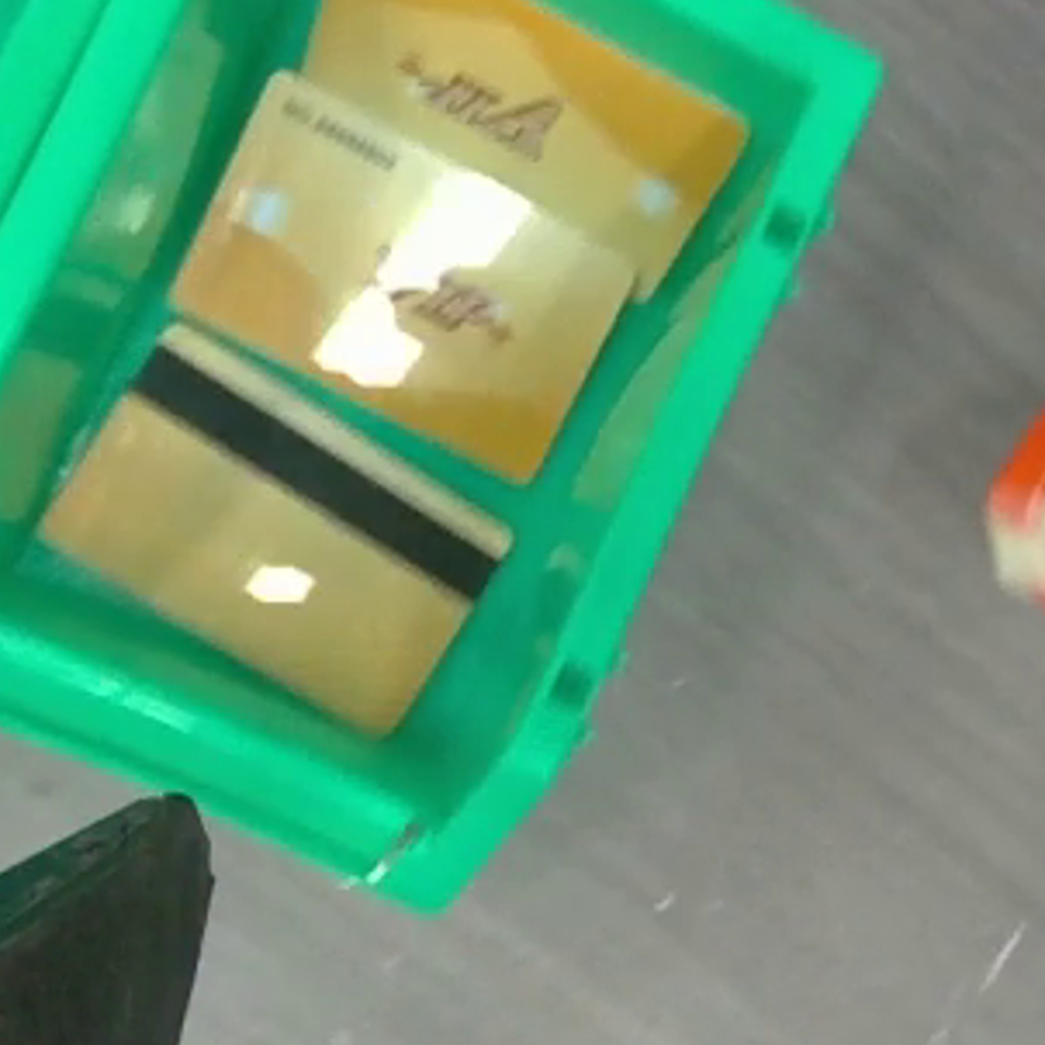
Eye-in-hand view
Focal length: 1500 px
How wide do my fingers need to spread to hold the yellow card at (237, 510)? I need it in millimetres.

53mm

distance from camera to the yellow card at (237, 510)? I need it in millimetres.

320mm

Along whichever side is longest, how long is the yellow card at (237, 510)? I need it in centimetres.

8.5cm

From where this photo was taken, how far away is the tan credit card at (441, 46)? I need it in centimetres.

29.4cm

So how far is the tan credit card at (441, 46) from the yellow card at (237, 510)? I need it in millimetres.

104mm

